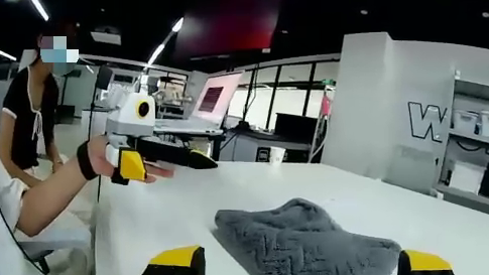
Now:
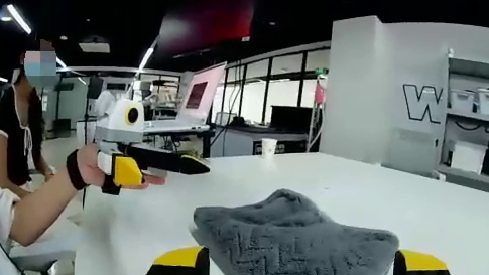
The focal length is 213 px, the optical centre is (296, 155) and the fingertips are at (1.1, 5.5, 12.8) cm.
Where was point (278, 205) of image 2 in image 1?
[295, 213]
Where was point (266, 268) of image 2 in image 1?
[292, 266]
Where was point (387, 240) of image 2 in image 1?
[392, 248]
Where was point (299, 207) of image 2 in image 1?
[314, 215]
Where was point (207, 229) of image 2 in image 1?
[230, 230]
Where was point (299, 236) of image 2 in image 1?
[319, 240]
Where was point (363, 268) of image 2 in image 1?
[373, 269]
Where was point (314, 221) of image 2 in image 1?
[327, 228]
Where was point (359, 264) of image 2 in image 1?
[370, 265]
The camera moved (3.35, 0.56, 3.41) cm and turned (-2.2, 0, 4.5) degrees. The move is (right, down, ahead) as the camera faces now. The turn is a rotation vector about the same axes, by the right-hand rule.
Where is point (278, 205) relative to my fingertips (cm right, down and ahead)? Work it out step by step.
Match in image 1: (295, 213)
Lens distortion: small
With the camera's turn undone = (295, 213) rotated by (2.2, 0, -4.5) degrees = (299, 204)
Parallax in x = 299 - 278 = 21 px
Pixels from centre = 299 - 296 = 3 px
Depth = (focal length * move right - pixels from centre * move ahead) / parallax = (213 * 3.35 - 3 * 3.41) / 21 = (713.55 - 10.23) / 21 = 703.32 / 21 = 33.5 cm
Right of the camera: about -2.8 cm
Down from the camera: about 8.2 cm
From the fingertips = (right, down, depth) - fingertips = (-2.8, 8.2, 33.5) - (1.1, 5.5, 12.8) = (-3.9, 2.7, 20.7) cm
If I closed now, would that point be between the fingertips? no
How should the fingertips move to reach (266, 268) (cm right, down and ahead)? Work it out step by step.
Match in image 1: (292, 266)
Lens distortion: too large to triangulate
Estimated depth: about 18.5 cm
Right of the camera: about -2.9 cm
Down from the camera: about 11.0 cm
From the fingertips = (right, down, depth) - fingertips = (-2.9, 11.0, 18.5) - (1.1, 5.5, 12.8) = (-4.0, 5.5, 5.7) cm
If I closed now, would that point be between the fingertips? no
